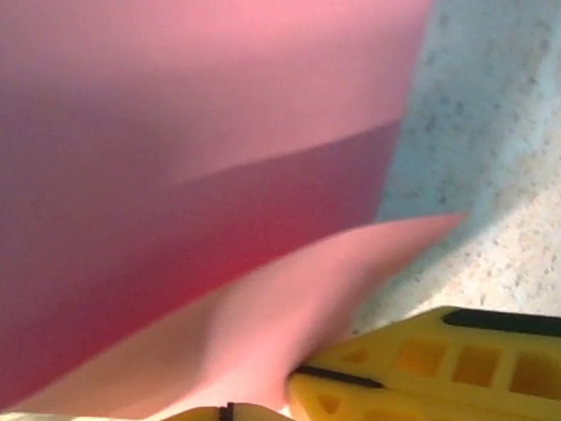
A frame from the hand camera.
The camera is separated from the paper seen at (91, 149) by 7.0 centimetres.
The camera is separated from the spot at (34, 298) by 7.4 centimetres.
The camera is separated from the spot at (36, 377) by 8.0 centimetres.
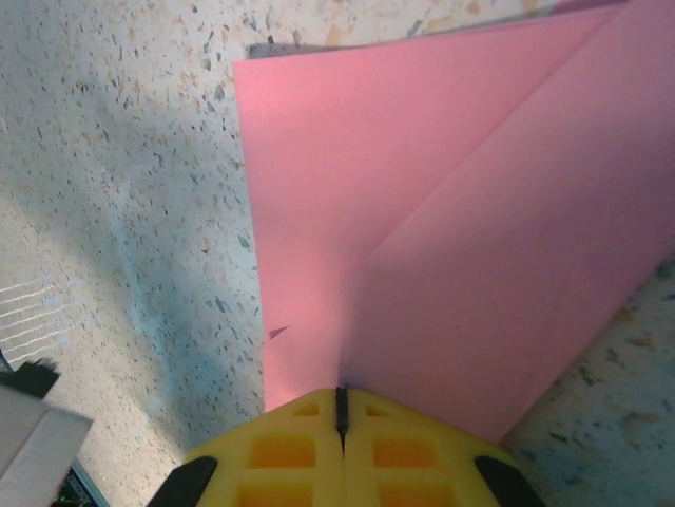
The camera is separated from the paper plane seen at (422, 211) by 6.8 centimetres.
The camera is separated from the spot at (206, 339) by 13.3 centimetres.
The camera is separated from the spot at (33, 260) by 26.5 centimetres.
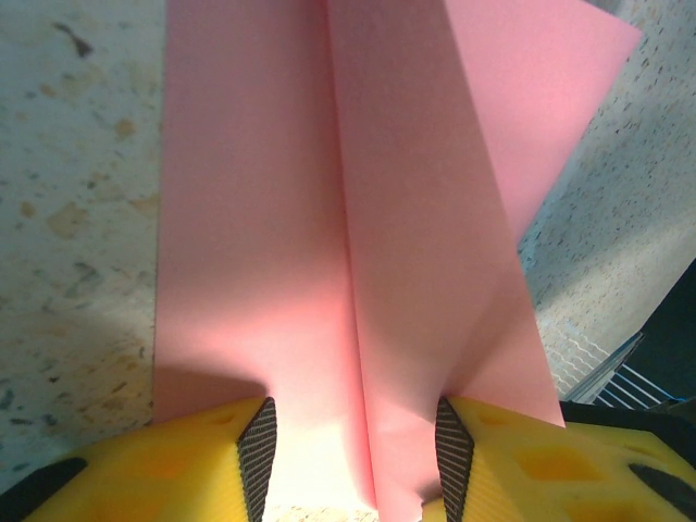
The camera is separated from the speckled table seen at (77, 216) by 4.8 centimetres.
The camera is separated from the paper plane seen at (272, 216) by 6.5 centimetres.
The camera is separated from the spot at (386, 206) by 7.5 centimetres.
